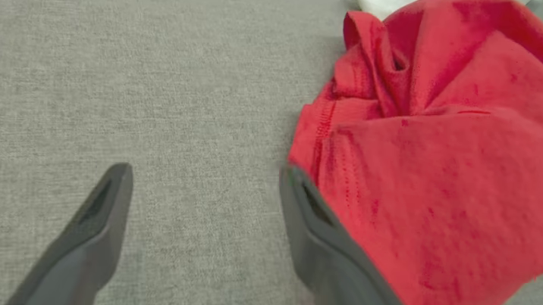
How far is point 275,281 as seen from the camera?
0.537ft

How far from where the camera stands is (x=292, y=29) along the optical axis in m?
0.293

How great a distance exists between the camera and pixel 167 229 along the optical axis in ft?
0.511

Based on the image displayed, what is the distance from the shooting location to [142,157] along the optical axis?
0.171 meters

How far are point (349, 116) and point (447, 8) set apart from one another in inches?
3.57

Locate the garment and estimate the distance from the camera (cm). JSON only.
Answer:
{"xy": [452, 168], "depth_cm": 17.2}

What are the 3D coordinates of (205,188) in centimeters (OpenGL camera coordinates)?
(-3.2, -1.7, -17.5)

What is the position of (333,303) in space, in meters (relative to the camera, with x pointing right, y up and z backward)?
(0.011, -0.028, -0.072)

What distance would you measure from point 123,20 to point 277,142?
0.126 metres

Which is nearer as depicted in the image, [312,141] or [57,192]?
[57,192]

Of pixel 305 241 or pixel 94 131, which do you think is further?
pixel 94 131

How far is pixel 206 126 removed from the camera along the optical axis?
197 mm

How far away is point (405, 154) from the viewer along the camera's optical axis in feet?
0.584

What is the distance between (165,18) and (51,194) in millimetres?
150

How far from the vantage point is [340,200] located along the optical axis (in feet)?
0.570

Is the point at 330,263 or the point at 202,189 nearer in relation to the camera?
the point at 330,263

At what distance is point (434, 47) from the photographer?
232 millimetres

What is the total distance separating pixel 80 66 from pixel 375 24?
19.4 cm
